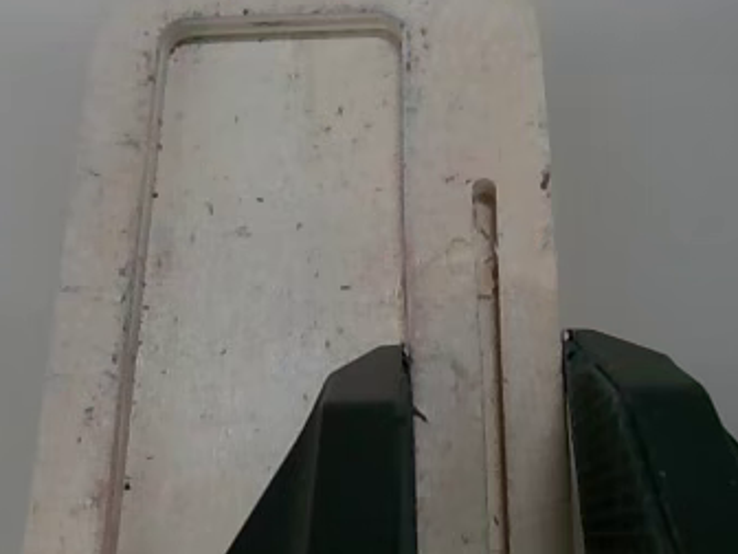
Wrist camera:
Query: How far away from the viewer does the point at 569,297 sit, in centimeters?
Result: ~10.5 cm
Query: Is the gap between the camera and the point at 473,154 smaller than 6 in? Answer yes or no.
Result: yes
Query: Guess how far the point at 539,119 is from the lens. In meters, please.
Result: ~0.109 m
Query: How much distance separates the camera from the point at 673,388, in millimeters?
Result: ~76 mm
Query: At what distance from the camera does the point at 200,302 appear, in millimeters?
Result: ~110 mm
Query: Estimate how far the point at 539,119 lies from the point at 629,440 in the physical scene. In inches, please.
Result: ~2.0 in
